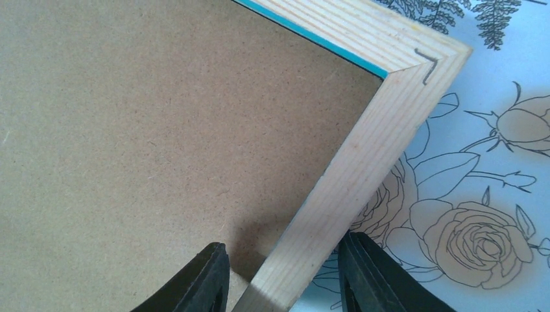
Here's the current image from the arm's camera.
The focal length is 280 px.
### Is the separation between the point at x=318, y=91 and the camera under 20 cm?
yes

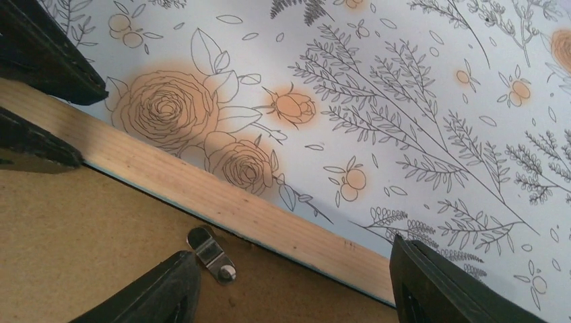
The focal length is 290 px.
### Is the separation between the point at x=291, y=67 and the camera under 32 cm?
yes

